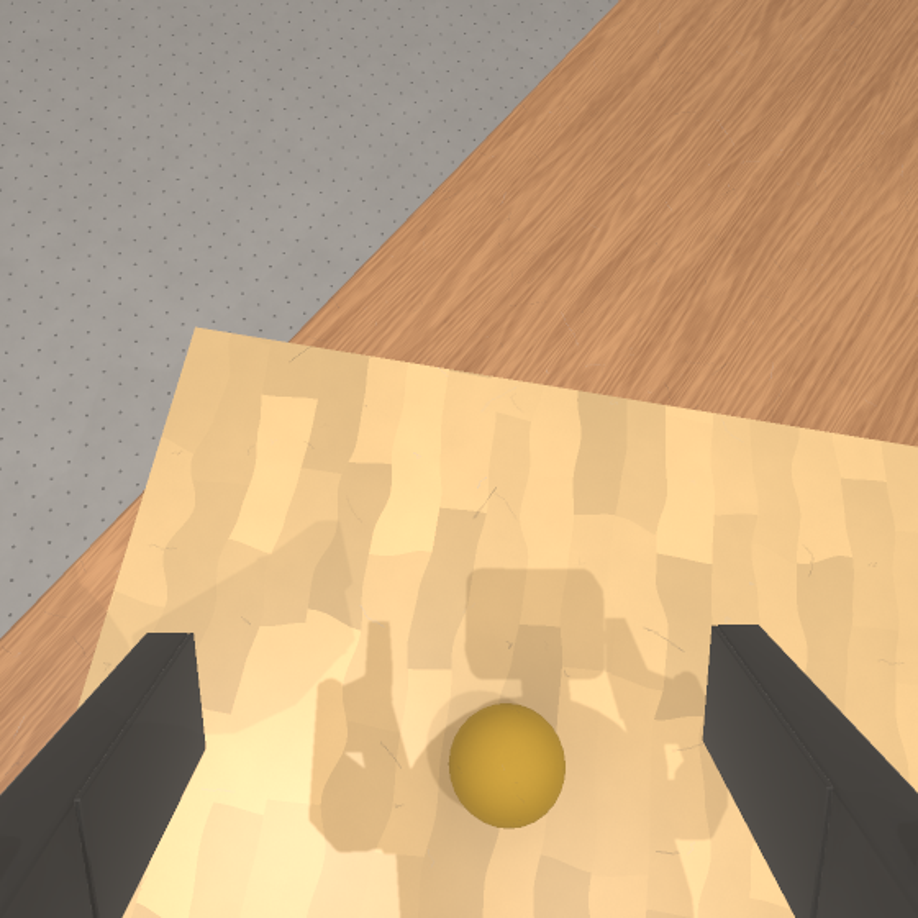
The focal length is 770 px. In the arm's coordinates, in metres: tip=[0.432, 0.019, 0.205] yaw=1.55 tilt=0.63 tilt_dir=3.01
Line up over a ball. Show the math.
Ball: at (507, 766)
Going straight down, the gripper lands at: (412, 731)
Error right in the picture ~ 0.032 m
Error up in the picture ~ -0.013 m
Picture right, in the arm's axes = (cos(yaw), sin(yaw)) = (cos(1.55), sin(1.55)) = (0.021, 1.000)
Picture up, in the arm's axes = (-sin(yaw), cos(yaw)) = (-1.000, 0.021)
Move = error right * picture right + error up * picture up = 0.032 * (0.021, 1.000) + (-0.013) * (-1.000, 0.021) = (0.014, 0.032) m
New position = tip + move = (0.432, 0.019) + (0.014, 0.032) = (0.446, 0.051) m
Distance to move = sqrt(0.014**2 + 0.032**2) = 0.035 m
Already lined up (within 0.02 m)? 0.035 >= 0.02, so no
